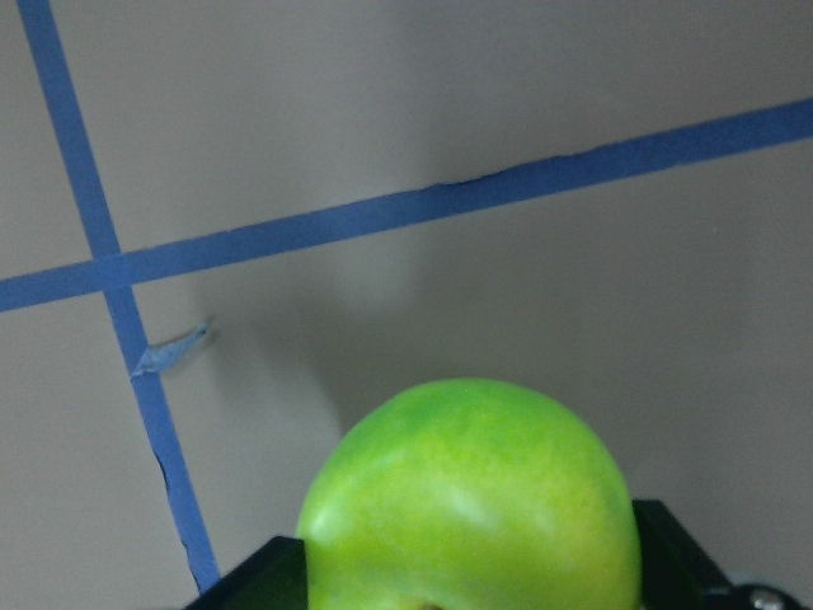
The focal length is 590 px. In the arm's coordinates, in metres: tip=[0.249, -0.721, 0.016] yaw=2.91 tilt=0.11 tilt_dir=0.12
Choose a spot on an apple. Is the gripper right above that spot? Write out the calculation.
Apple: pixel (470, 496)
Going straight down, the gripper lands at: (455, 518)
Gap right in the image ≈ 0.004 m
Gap up in the image ≈ 0.019 m
Image right, in the arm's axes = (cos(yaw), sin(yaw)) = (cos(2.91), sin(2.91)) = (-0.973, 0.230)
Image up, in the arm's axes = (-sin(yaw), cos(yaw)) = (-0.230, -0.973)
Move = gap right × image right + gap up × image up = 0.004 × (-0.973, 0.230) + 0.019 × (-0.230, -0.973) = (-0.008, -0.018) m
Target = tip + move = (0.249, -0.721) + (-0.008, -0.018) = (0.241, -0.739) m
Length of the move = √((-0.008)² + (-0.018)²) = 0.01970 m
Lined up (within 0.02 m)? 0.01970 < 0.02, so yes
